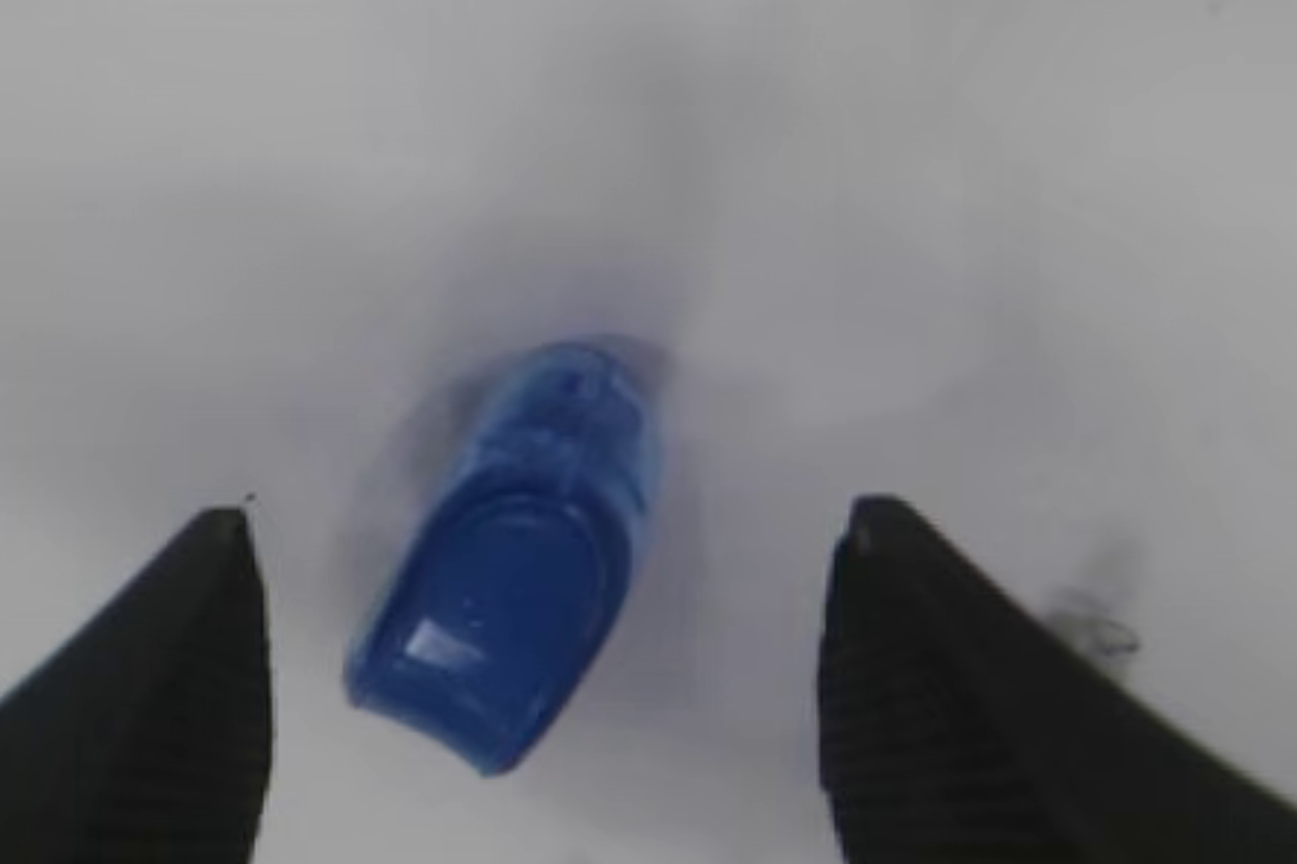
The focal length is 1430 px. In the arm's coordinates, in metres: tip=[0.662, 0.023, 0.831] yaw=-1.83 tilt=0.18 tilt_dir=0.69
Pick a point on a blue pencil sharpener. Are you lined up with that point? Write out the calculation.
Blue pencil sharpener: pixel (516, 552)
Going straight down, the gripper lands at: (539, 522)
Offset right in the picture ≈ -0.001 m
Offset up in the picture ≈ -0.002 m
Picture right, in the arm's axes = (cos(yaw), sin(yaw)) = (cos(-1.83), sin(-1.83)) = (-0.256, -0.967)
Picture up, in the arm's axes = (-sin(yaw), cos(yaw)) = (0.967, -0.256)
Move = offset right × picture right + offset up × picture up = -0.001 × (-0.256, -0.967) + (-0.002) × (0.967, -0.256) = (-0.002, 0.001) m
Target = tip + move = (0.662, 0.023) + (-0.002, 0.001) = (0.660, 0.024) m
Distance to move = √((-0.002)² + 0.001²) = 0.002 m
Lined up (within 0.02 m)? 0.002 < 0.02, so yes
